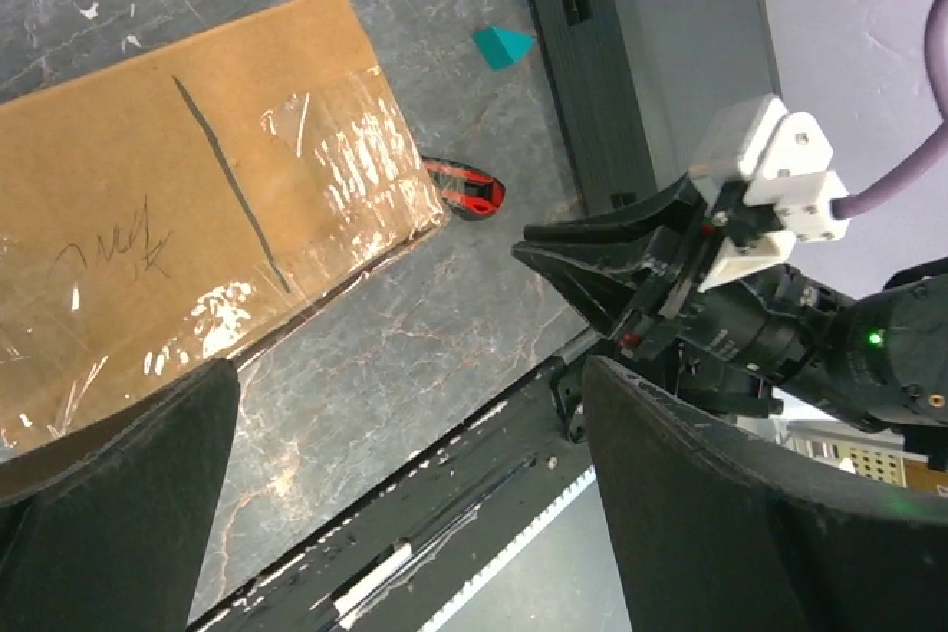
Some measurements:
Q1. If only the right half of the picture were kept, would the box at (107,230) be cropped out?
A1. yes

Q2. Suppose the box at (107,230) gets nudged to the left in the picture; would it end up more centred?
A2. no

